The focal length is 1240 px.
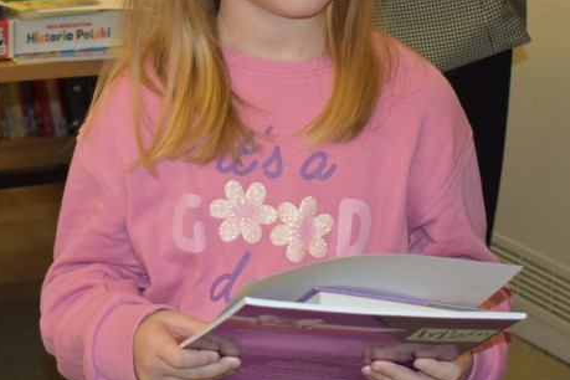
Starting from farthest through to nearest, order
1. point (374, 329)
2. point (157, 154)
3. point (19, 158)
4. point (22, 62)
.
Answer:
point (19, 158), point (22, 62), point (157, 154), point (374, 329)

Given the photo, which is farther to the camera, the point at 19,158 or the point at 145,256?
the point at 19,158

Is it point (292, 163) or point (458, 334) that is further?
point (292, 163)

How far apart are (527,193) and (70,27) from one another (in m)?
1.38

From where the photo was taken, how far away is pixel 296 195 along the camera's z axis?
1.21m

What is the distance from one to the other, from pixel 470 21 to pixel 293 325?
1105 mm

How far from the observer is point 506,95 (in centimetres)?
212

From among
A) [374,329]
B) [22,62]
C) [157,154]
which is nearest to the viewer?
[374,329]

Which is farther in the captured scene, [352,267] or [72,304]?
[72,304]

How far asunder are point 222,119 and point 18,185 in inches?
47.2

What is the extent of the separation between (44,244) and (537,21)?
1535 mm

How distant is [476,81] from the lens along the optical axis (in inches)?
80.8

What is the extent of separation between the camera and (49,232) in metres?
3.68

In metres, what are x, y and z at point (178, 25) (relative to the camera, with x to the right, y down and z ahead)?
(-0.11, -0.17, 1.30)

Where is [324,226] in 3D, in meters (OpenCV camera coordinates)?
(0.04, 0.04, 1.21)

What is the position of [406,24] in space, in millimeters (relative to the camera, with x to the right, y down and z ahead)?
(195, -266, 1996)

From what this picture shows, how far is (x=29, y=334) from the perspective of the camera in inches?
118

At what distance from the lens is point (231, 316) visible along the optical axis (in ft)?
3.04

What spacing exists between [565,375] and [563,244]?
0.31m

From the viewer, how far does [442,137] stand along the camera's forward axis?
4.16ft

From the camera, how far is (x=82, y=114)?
94.7 inches

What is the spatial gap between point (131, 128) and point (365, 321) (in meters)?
0.40

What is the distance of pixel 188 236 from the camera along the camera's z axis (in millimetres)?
1206
